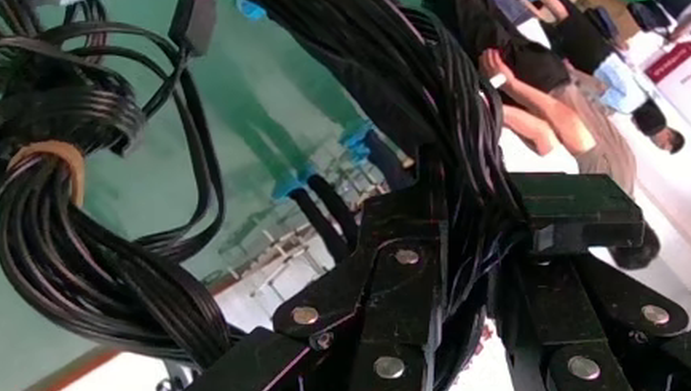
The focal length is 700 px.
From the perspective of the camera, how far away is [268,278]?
5.239 m

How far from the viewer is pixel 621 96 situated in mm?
4118

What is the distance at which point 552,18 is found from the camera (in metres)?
4.398

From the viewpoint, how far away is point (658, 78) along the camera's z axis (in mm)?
6150

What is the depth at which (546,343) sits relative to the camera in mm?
96

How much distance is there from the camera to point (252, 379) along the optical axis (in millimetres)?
94

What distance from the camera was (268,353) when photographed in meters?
0.098
